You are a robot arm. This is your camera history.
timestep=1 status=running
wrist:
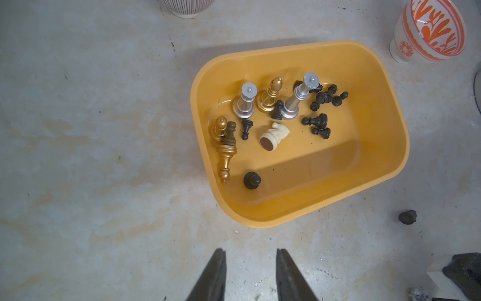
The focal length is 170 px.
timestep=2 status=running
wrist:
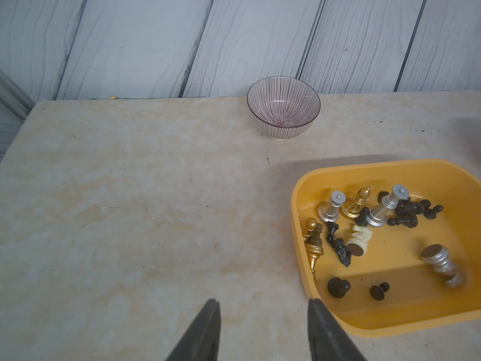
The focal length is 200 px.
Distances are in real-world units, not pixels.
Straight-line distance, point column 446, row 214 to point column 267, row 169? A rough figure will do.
26 cm
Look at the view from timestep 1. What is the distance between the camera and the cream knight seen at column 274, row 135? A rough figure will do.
22 cm
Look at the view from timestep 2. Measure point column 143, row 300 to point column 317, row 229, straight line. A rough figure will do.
21 cm
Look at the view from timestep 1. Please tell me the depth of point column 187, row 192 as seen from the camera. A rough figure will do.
20 cm
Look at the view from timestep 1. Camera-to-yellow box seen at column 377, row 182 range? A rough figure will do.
19 cm
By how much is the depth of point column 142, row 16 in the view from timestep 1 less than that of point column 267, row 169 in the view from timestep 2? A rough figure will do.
9 cm
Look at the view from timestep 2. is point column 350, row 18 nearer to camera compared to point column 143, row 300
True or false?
false
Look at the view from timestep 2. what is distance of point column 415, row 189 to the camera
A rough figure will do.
26 cm
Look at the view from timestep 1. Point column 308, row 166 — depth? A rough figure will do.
24 cm
